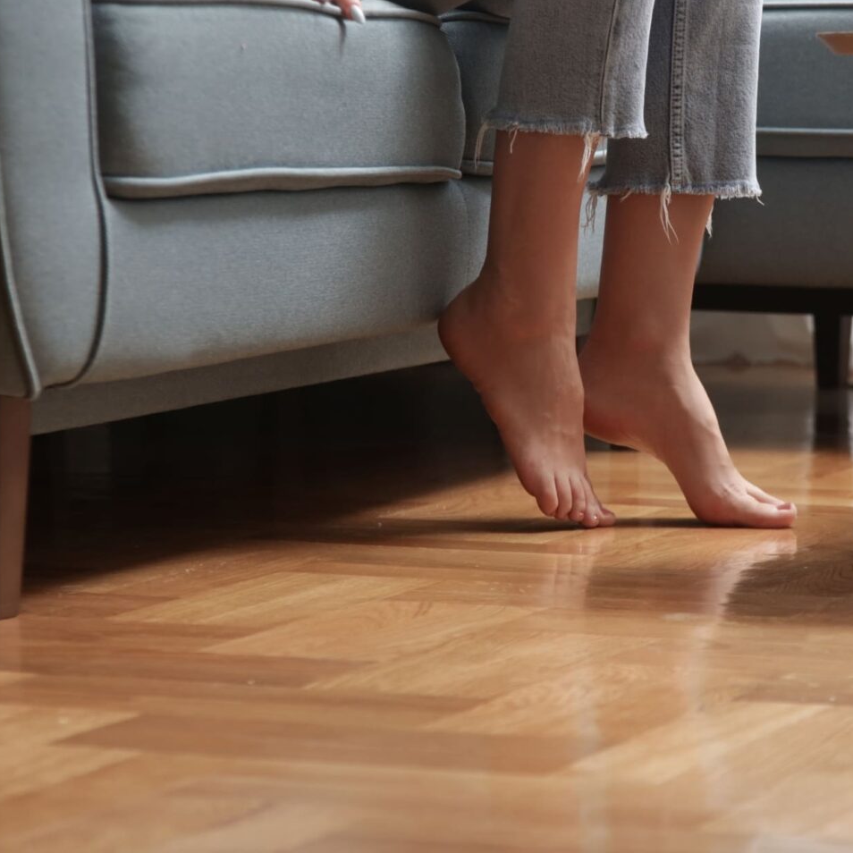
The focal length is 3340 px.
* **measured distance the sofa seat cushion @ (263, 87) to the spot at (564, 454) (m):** 0.46
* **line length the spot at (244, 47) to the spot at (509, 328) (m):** 0.40
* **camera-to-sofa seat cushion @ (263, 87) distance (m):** 2.58
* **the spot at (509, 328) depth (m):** 2.84
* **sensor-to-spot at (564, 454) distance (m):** 2.86
